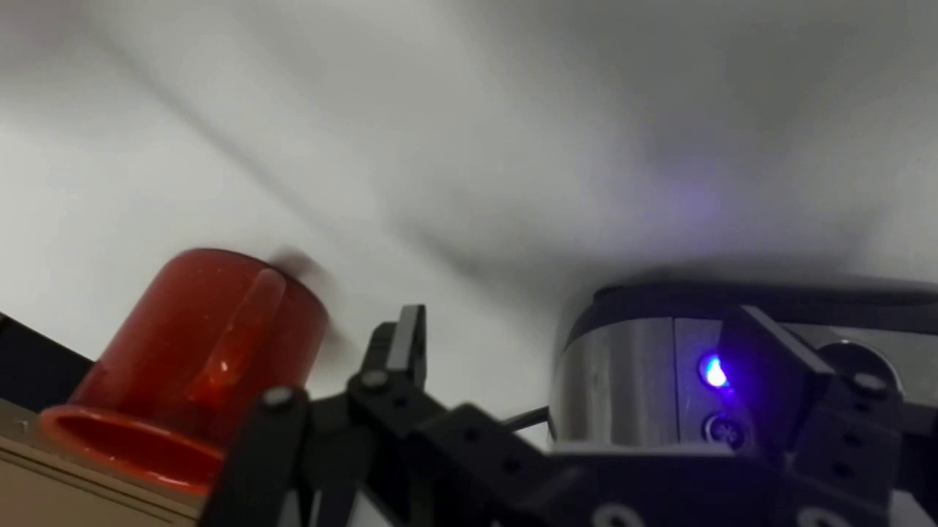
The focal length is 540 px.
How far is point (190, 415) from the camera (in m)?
0.190
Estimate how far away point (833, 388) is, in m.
0.114
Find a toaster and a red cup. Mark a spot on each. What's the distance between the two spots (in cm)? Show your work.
Toaster: at (615, 381), depth: about 17.2 cm
Red cup: at (206, 344), depth: about 20.6 cm
Offset across the image: about 14.8 cm
Depth offset = 20.6 - 17.2 = 3.4 cm
Total distance = sqrt(offset across the image^2 + depth offset^2) = sqrt(14.8^2 + 3.4^2) = 15.2 cm
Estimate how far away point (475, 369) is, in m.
0.280
